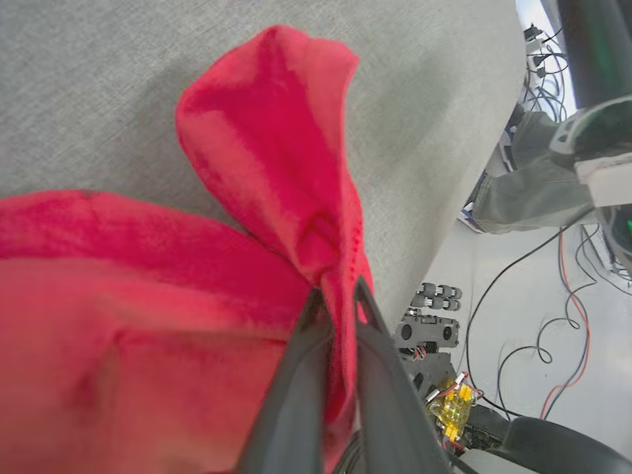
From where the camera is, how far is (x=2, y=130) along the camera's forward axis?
119mm

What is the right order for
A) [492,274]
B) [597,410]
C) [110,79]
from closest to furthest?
[110,79], [492,274], [597,410]

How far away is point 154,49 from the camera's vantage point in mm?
149

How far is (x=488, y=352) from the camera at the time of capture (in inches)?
36.40

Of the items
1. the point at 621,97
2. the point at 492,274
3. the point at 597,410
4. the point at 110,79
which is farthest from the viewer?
the point at 597,410

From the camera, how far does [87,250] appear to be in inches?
4.94

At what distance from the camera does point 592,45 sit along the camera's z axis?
110mm

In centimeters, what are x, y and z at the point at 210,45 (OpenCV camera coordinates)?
(-5.1, -9.3, 16.3)

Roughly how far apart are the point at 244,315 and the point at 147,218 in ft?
0.182

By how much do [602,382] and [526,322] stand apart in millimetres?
709

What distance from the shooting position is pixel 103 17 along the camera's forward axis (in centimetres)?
13.9

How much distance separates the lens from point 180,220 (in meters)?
0.139

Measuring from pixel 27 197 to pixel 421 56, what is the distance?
272mm

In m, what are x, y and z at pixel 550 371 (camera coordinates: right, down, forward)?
(0.858, 0.494, 1.069)

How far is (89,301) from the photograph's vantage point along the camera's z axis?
117 millimetres

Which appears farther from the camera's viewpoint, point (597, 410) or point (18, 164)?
point (597, 410)

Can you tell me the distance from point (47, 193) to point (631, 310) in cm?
227.6

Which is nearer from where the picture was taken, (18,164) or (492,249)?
(18,164)

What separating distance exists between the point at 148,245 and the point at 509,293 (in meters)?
1.129

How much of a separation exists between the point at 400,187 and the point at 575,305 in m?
1.412

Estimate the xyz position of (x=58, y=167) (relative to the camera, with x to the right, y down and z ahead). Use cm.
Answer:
(-9.6, -2.6, 12.7)

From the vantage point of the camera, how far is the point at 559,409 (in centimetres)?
108.0

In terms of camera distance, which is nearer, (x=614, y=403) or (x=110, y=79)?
(x=110, y=79)
